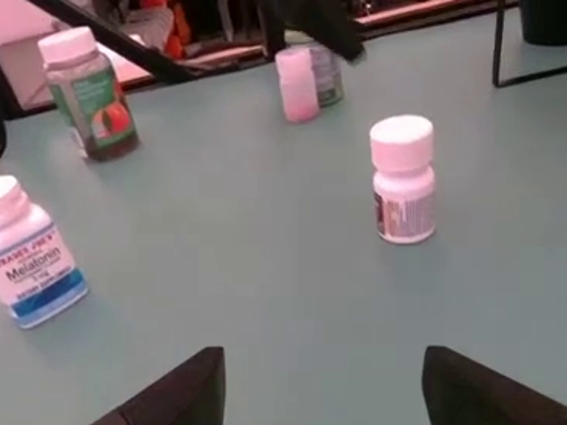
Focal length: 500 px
A laser rangefinder at the camera fires one pulse that strikes both the small pale vial at column 296, row 83 and the blue label at column 17, row 253. Does the reflection off the small pale vial at column 296, row 83 come back later?
yes
Taking horizontal pixel position as a number rising toward the right, does the blue label at column 17, row 253 score higher than the small pale vial at column 296, row 83?
no
To slide the small pale vial at column 296, row 83 toward the blue label at column 17, row 253, which way should I push it, right or left, from the camera's view?
left
